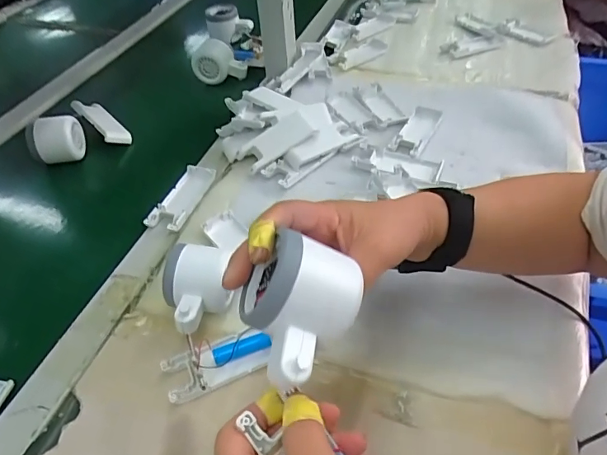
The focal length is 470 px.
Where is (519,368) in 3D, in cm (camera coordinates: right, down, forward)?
(18.2, 11.9, 39.4)

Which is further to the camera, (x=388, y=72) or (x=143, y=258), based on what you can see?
(x=388, y=72)

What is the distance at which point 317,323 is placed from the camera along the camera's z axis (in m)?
0.26

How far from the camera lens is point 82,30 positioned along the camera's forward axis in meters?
0.88

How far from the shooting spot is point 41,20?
0.91 m

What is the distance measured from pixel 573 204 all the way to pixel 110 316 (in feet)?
1.35

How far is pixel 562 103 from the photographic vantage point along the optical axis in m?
0.65

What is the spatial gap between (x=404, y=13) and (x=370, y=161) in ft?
1.34

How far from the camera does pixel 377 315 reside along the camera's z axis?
1.407 feet

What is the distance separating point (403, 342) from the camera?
415mm

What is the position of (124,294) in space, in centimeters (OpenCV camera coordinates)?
(-17.5, 6.6, 45.8)

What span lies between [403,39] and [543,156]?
13.66 inches

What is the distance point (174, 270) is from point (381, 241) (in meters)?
0.20

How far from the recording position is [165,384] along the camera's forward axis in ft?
1.29

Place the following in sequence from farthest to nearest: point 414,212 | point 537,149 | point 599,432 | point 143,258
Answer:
point 537,149 > point 143,258 > point 414,212 > point 599,432

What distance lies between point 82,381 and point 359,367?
23.5cm

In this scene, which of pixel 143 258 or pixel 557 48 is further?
pixel 557 48

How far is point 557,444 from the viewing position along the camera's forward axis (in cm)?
34.7

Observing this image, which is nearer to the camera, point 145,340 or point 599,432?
point 599,432

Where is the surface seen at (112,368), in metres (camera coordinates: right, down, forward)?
(-0.165, 0.122, 0.404)

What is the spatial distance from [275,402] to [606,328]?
1.461 feet

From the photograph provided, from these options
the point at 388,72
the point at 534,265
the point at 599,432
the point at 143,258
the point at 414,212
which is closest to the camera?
the point at 599,432

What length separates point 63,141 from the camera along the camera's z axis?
0.58 meters
